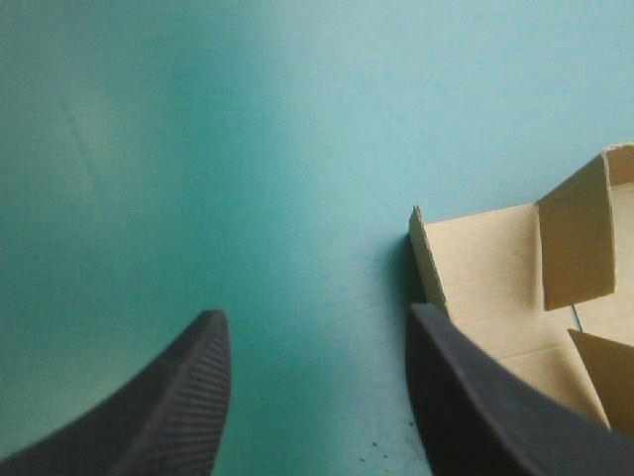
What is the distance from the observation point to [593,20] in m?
0.449

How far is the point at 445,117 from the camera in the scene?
1.389ft

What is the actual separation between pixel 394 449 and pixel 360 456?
25 mm

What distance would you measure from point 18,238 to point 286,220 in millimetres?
214

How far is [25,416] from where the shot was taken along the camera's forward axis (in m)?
0.358

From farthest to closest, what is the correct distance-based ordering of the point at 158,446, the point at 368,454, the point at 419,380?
the point at 368,454 → the point at 419,380 → the point at 158,446

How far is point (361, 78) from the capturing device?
0.435 meters

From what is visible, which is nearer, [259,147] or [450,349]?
[450,349]

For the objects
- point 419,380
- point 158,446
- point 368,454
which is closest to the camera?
point 158,446

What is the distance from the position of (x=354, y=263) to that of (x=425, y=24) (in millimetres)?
232

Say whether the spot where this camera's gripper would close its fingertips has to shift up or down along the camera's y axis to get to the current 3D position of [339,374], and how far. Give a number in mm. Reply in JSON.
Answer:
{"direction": "down", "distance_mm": 88}

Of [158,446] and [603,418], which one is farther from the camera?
[603,418]

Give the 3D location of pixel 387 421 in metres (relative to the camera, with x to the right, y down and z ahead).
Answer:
(0.054, 0.151, 0.356)

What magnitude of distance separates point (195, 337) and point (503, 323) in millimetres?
326

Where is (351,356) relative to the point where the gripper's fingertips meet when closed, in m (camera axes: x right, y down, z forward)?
(0.027, 0.076, 0.249)

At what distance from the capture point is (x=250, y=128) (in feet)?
1.385

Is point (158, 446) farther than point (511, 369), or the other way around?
point (511, 369)

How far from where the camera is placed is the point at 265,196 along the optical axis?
40.4 centimetres

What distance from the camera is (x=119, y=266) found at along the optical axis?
1.275ft

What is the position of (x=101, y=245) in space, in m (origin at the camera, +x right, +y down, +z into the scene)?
(-0.169, 0.025, 0.393)

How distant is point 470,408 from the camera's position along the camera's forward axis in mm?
77

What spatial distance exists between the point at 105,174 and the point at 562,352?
385 mm

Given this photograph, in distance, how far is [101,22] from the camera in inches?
17.86

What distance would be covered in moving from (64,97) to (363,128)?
0.261 metres

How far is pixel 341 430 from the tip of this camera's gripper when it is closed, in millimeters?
267

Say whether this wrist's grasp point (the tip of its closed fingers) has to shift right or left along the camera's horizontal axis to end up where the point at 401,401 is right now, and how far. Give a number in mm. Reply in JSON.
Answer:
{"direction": "right", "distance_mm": 63}

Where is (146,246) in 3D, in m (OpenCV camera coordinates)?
(-0.133, 0.026, 0.393)
